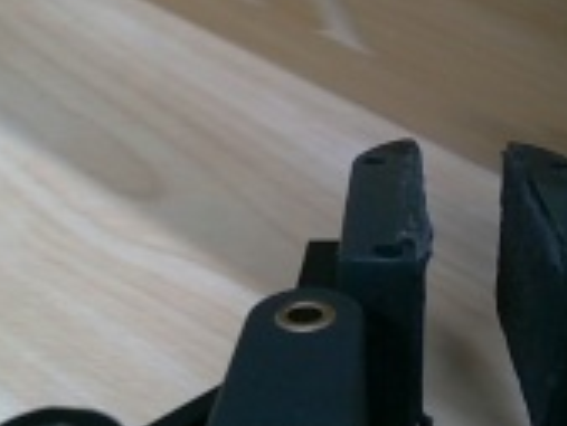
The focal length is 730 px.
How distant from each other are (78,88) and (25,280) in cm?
4.4

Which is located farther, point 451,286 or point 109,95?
point 109,95

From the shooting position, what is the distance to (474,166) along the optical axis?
0.443 feet

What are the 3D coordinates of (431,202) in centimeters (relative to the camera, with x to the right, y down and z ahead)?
(2.8, -0.2, 13.3)

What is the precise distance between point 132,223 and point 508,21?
8.0 centimetres

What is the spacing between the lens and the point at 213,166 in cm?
14.7

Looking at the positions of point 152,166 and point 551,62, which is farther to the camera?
point 152,166

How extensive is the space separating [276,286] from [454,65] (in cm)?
4.9

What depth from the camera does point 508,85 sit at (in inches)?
4.33

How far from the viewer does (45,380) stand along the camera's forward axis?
0.435 ft

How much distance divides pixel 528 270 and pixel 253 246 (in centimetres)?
6.3

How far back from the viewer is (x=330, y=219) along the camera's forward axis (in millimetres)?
136

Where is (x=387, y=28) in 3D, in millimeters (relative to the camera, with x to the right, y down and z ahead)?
(18, -31, 119)

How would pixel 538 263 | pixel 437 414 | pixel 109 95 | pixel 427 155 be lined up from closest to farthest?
1. pixel 538 263
2. pixel 437 414
3. pixel 427 155
4. pixel 109 95

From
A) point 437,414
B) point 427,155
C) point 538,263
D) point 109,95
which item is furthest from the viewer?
point 109,95

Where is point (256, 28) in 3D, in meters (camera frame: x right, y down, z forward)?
(-0.005, -0.037, 0.149)

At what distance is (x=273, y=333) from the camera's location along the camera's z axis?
69 mm

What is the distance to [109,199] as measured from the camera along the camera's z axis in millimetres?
148

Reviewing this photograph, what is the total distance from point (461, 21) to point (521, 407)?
0.200ft

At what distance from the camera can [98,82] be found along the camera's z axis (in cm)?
16.4

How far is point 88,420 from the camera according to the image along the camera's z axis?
64 mm

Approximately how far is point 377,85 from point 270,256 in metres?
0.038

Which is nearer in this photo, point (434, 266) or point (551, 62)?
point (551, 62)
